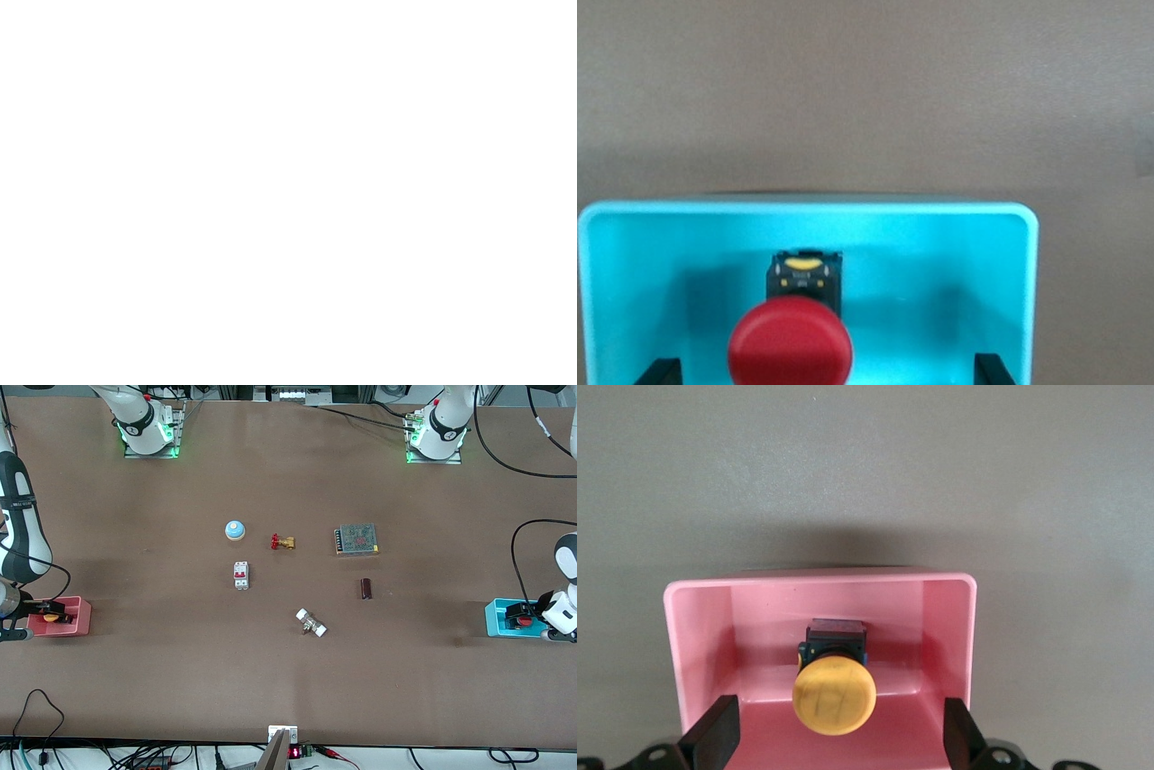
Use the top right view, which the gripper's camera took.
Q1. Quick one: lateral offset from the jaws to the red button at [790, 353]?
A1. Roughly 10 millimeters left for the red button at [790, 353].

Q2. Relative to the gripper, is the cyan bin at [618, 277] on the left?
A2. yes

